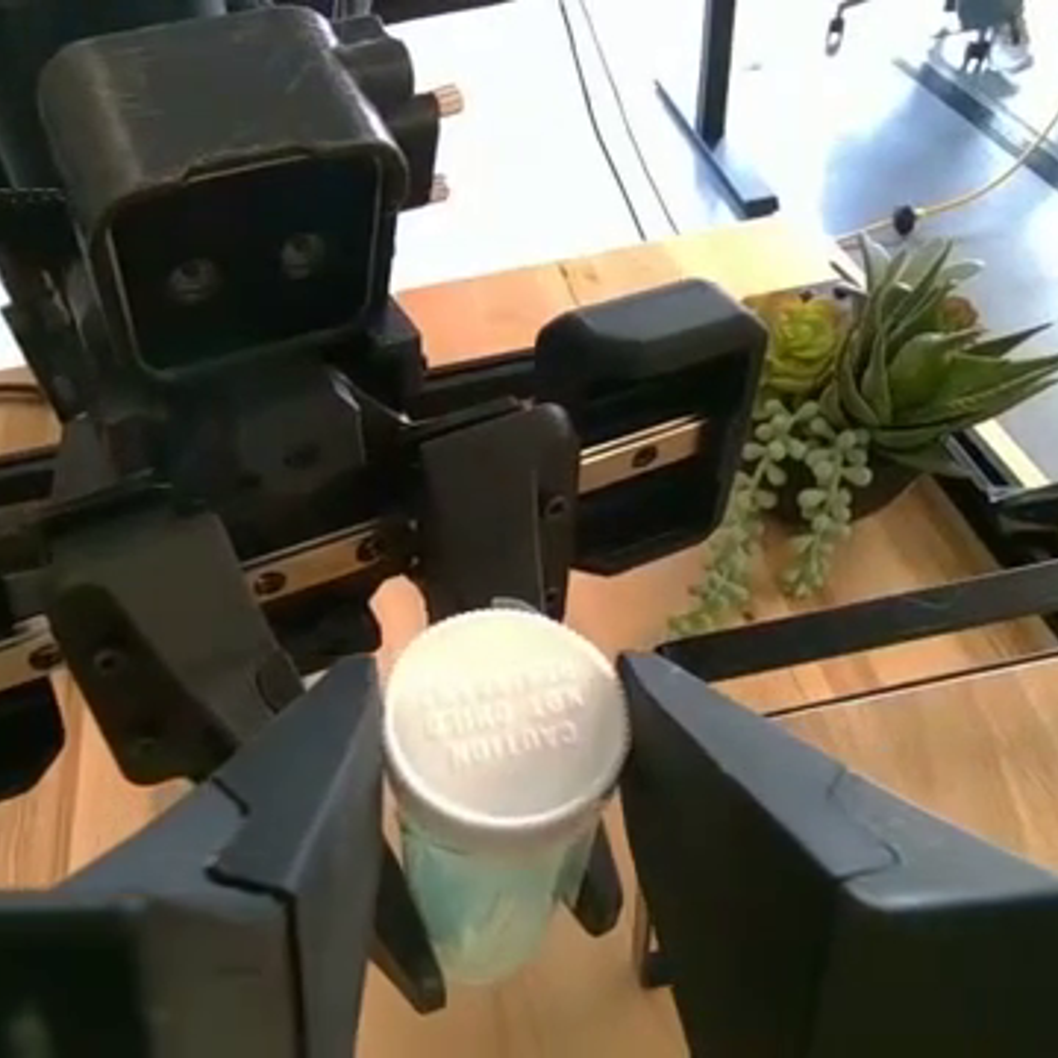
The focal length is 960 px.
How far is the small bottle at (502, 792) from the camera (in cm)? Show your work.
Real size ≈ 2.2 cm
Endpoints: (397, 812), (617, 772)
Size in pixels = sqrt((617 - 397)^2 + (812 - 772)^2) = 224 px
Distance = focal length * real size / size in pixels = 960 * 2.2 / 224 = 9.4 cm
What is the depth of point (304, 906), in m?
0.06
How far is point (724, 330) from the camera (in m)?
0.19
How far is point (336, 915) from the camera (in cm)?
7.3
